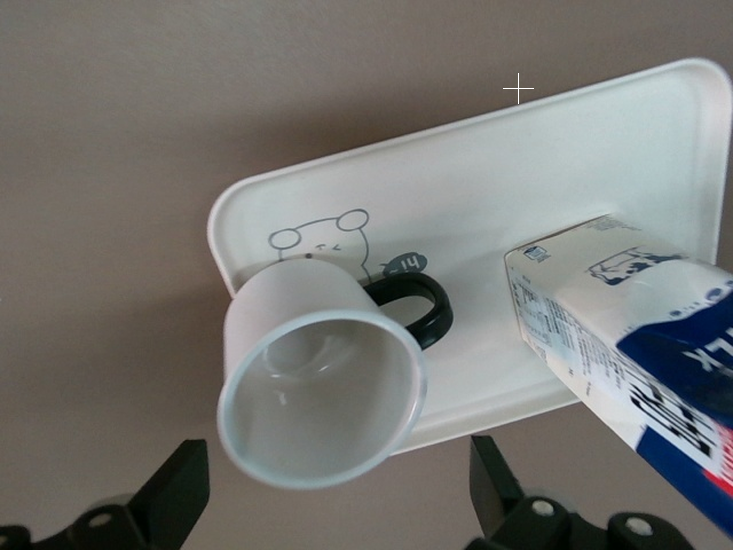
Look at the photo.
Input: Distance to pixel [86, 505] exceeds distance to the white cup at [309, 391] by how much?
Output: Close to 2.1 inches.
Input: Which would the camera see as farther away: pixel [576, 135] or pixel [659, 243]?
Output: Pixel [576, 135] is further.
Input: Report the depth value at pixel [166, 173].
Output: It's roughly 9.4 inches from the lens.
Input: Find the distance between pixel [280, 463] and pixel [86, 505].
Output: Roughly 8.5 inches in a straight line.
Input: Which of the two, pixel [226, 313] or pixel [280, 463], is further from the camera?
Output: The more distant is pixel [226, 313].
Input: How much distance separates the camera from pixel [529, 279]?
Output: 10.0 inches or so.
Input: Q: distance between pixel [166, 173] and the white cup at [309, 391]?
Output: ~5.9 inches
